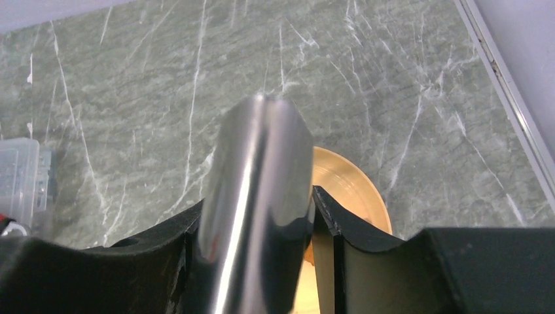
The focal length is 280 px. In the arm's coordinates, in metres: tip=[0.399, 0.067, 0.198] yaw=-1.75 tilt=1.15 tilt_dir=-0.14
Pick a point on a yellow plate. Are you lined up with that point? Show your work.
Yellow plate: pixel (338, 176)
Where the gripper would land if lowered straight down: (293, 215)
Error right in the picture ~ 0.052 m
Error up in the picture ~ 0.044 m
Picture right, in the arm's axes = (cos(yaw), sin(yaw)) = (cos(-1.75), sin(-1.75)) = (-0.178, -0.984)
Picture up, in the arm's axes = (-sin(yaw), cos(yaw)) = (0.984, -0.178)
Move = error right * picture right + error up * picture up = 0.052 * (-0.178, -0.984) + 0.044 * (0.984, -0.178) = (0.034, -0.059) m
Goal = tip + move = (0.399, 0.067) + (0.034, -0.059) = (0.433, 0.008) m
Distance to move = sqrt(0.034**2 + (-0.059)**2) = 0.068 m
Lined up (within 0.02 m)? 0.068 >= 0.02, so no
